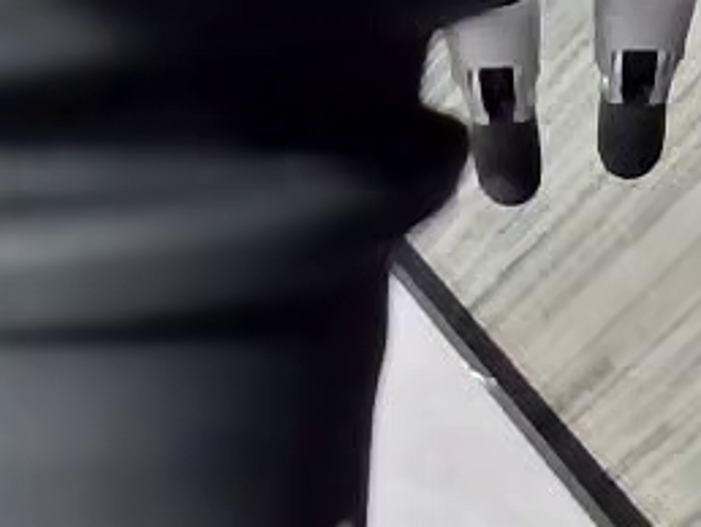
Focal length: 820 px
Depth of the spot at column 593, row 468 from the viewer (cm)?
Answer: 65 centimeters or so.
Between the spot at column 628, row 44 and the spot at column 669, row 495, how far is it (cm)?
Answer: About 56 centimeters, straight-line.
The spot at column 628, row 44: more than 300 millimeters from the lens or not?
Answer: No
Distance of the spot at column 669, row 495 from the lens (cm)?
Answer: It's 62 centimeters away.
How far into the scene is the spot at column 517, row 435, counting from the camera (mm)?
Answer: It's about 640 millimeters away.
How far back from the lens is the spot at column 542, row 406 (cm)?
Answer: I'd say 69 centimeters.
